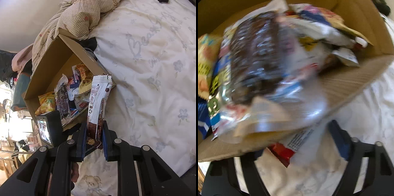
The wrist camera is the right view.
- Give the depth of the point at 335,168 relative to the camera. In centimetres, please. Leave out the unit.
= 10
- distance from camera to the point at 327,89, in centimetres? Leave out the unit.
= 6
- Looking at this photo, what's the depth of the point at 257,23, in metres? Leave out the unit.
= 0.06
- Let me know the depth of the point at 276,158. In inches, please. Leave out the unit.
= 4
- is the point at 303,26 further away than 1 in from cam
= yep
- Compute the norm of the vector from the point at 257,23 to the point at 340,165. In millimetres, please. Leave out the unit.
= 202
